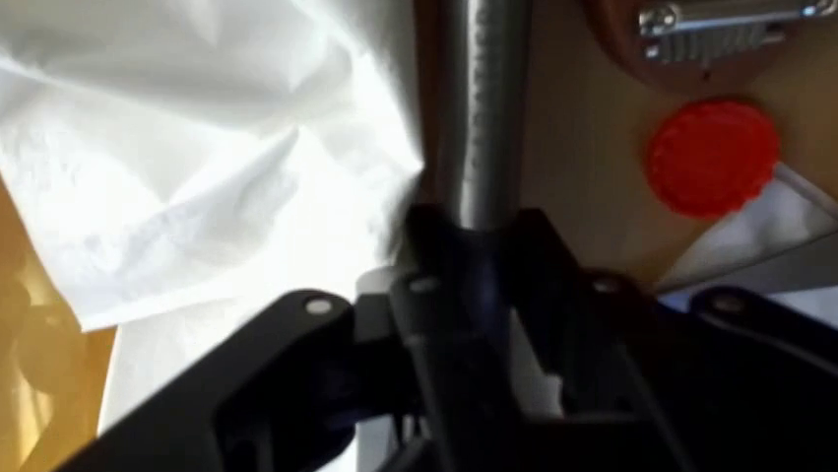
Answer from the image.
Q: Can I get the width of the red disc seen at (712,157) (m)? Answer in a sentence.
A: For the red disc seen at (712,157), the width is 0.033 metres.
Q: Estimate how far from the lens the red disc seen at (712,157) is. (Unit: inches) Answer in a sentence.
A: From the viewpoint of this photo, the red disc seen at (712,157) is 7.1 inches away.
